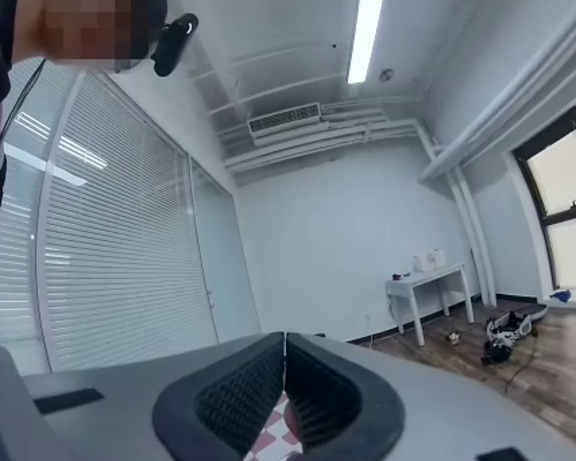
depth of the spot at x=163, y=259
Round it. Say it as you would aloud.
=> One hundred six centimetres.
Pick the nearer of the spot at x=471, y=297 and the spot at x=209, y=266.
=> The spot at x=209, y=266.
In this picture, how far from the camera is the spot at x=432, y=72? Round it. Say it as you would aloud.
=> Two hundred six centimetres.
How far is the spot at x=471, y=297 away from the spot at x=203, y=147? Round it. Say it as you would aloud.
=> Four hundred fifteen centimetres.
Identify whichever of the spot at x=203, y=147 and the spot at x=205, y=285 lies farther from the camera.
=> The spot at x=203, y=147.
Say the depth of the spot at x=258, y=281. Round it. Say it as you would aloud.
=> Two hundred seventy-three centimetres.
